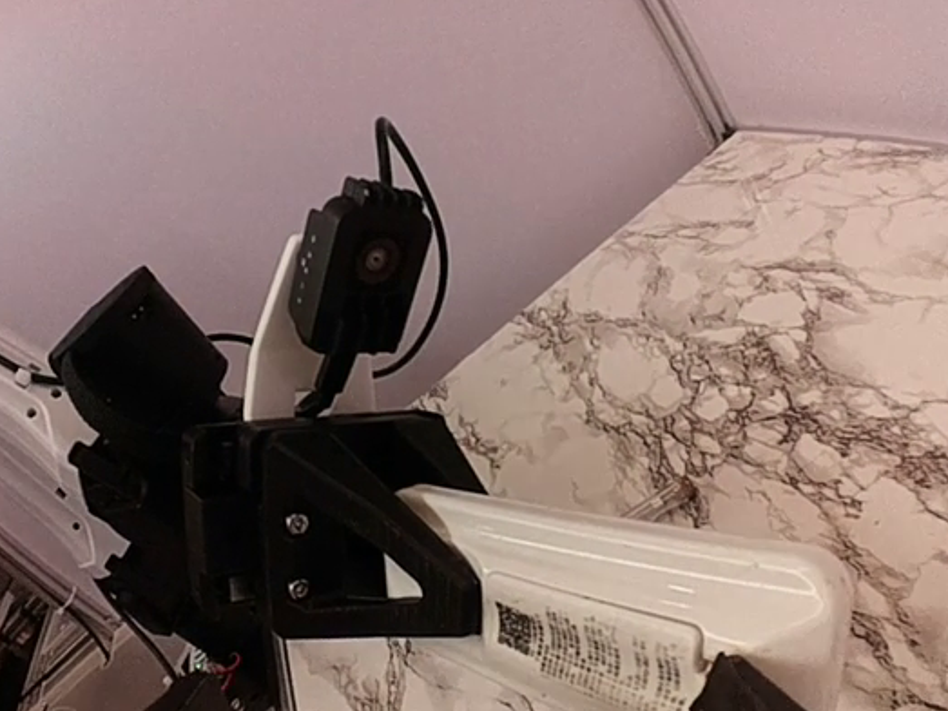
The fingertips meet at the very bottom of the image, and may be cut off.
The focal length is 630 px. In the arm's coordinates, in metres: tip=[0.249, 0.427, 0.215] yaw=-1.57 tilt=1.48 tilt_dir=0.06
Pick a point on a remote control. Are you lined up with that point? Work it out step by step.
Remote control: at (613, 586)
Where the gripper would land, going straight down: below the picture
Offset right in the picture ~ 0.024 m
Offset up in the picture ~ 0.025 m
Picture right, in the arm's axes = (cos(yaw), sin(yaw)) = (cos(-1.57), sin(-1.57)) = (0.001, -1.000)
Picture up, in the arm's axes = (-sin(yaw), cos(yaw)) = (1.000, 0.001)
Move = offset right * picture right + offset up * picture up = 0.024 * (0.001, -1.000) + 0.025 * (1.000, 0.001) = (0.025, -0.024) m
New position = tip + move = (0.249, 0.427) + (0.025, -0.024) = (0.274, 0.403) m
Length of the move = sqrt(0.025**2 + (-0.024)**2) = 0.035 m
Lined up (within 0.02 m)? 0.035 >= 0.02, so no
